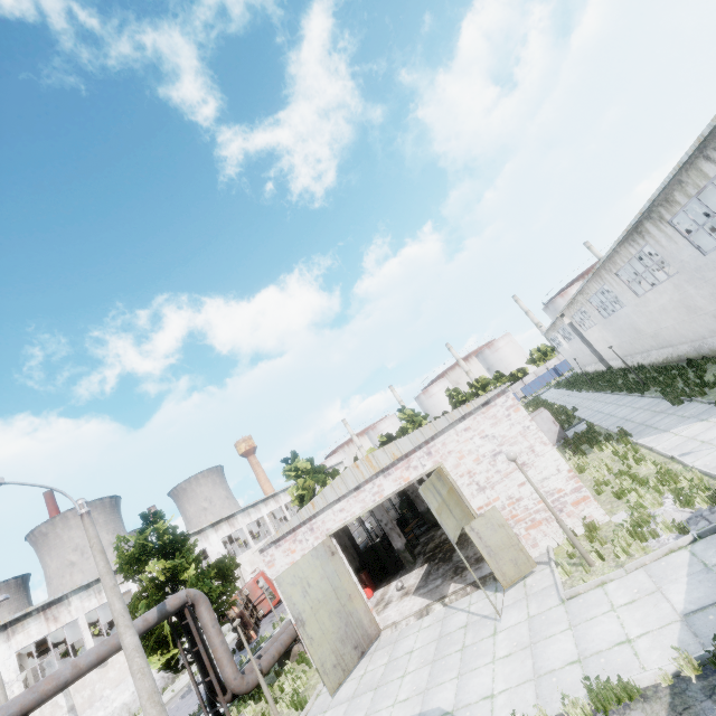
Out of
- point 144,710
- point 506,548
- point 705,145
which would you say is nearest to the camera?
point 144,710

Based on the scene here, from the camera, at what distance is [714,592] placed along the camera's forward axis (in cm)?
654

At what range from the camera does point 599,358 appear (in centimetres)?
4022

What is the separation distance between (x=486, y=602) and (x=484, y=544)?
1.78 meters

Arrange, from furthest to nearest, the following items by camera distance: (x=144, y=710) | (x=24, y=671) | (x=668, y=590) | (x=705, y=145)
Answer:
(x=24, y=671) → (x=705, y=145) → (x=144, y=710) → (x=668, y=590)

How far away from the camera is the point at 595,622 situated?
25.1 feet

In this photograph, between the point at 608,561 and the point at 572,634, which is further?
the point at 608,561

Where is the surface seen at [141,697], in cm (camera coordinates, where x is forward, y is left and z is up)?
(877, 531, -832)

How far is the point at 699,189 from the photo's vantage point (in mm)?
13172

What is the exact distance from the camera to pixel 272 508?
48.6m

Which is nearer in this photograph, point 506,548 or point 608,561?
point 608,561

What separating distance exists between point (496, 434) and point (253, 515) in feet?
135

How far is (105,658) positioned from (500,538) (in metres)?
12.8

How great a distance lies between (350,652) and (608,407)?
22212 millimetres

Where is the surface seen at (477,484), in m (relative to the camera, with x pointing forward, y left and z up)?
(12.60, -4.19, -4.47)

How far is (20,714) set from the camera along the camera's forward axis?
30.0ft

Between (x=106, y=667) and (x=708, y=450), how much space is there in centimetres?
3788

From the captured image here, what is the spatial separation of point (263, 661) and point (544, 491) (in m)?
13.3

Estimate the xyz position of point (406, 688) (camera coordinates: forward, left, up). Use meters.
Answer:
(9.55, -1.30, -8.82)

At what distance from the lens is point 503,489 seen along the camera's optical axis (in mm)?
12273

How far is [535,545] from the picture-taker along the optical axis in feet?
38.8

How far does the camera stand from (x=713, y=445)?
11.4 meters

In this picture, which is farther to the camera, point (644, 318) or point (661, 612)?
point (644, 318)
